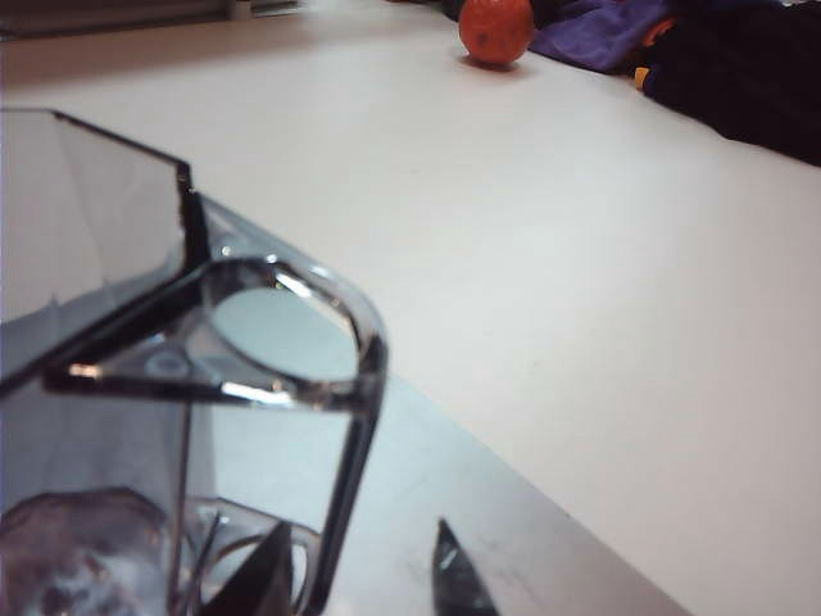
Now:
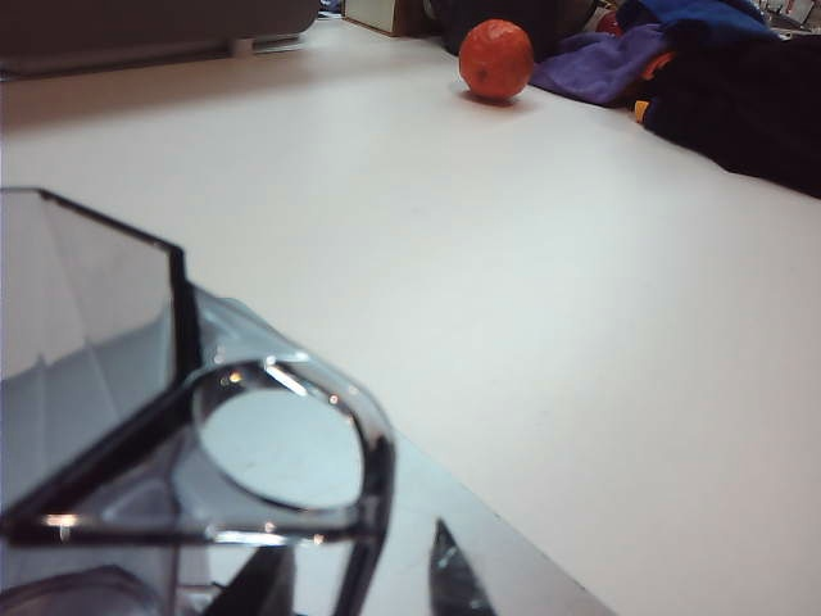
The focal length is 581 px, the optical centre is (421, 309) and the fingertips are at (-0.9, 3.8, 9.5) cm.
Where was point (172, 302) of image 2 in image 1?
[180, 207]
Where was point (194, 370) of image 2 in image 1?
[203, 261]
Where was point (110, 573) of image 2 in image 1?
[124, 493]
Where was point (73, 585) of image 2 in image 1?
[89, 503]
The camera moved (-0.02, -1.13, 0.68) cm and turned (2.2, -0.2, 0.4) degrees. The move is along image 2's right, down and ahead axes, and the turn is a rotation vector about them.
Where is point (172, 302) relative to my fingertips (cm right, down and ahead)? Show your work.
Same point in image 1: (180, 207)
Lens distortion: small
Without the rotation = (180, 207) rotated by (-2.2, 0.2, -0.4) degrees = (183, 232)
Shift in y = 232 - 302 = -70 px
Pixels from centre = 232 - 309 = -77 px
Depth = (focal length * move down - pixels from centre * move ahead) / shift = (581 * (-1.13) - (-77) * 0.68) / (-70) = (-656.53 - (-52.36)) / (-70) = -604.17 / (-70) = 8.6 cm
Right of the camera = (x - centre x) * depth / focal length = (172 - 421) * 8.6 / 581 = -3.7 cm
Down from the camera = (y - centre y) * depth / focal length = (302 - 309) * 8.6 / 581 = -0.1 cm
From the fingertips = (right, down, depth) - fingertips = (-3.7, -0.1, 8.6) - (-0.9, 3.8, 9.5) = (-2.8, -3.9, -0.9) cm
If I closed now, would that point be between the fingertips? no
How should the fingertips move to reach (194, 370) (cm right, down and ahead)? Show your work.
Same point in image 1: (203, 261)
Lens distortion: small
Without the rotation = (203, 261) rotated by (-2.2, 0.2, -0.4) degrees = (206, 285)
Shift in y = 285 - 370 = -85 px
Pixels from centre = 285 - 309 = -24 px
Depth = (focal length * move down - pixels from centre * move ahead) / shift = (581 * (-1.13) - (-24) * 0.68) / (-85) = (-656.53 - (-16.32)) / (-85) = -640.21 / (-85) = 7.5 cm
Right of the camera = (x - centre x) * depth / focal length = (194 - 421) * 7.5 / 581 = -2.9 cm
Down from the camera = (y - centre y) * depth / focal length = (370 - 309) * 7.5 / 581 = 0.8 cm
From the fingertips = (right, down, depth) - fingertips = (-2.9, 0.8, 7.5) - (-0.9, 3.8, 9.5) = (-2.0, -3.0, -2.0) cm
If I closed now, would that point be between the fingertips? no
